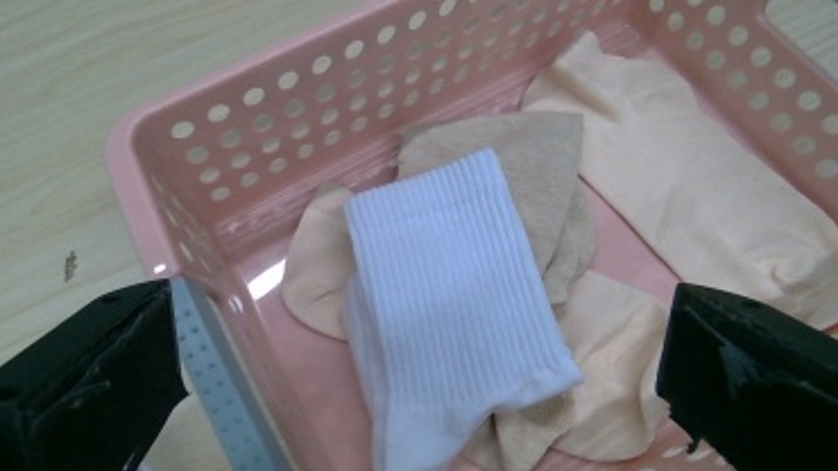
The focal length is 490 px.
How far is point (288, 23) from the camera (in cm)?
29.5
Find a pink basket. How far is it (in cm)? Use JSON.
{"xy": [288, 123], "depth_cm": 21.4}
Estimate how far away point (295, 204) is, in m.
0.249
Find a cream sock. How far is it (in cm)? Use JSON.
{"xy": [732, 227], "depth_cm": 24.1}
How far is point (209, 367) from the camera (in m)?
0.144
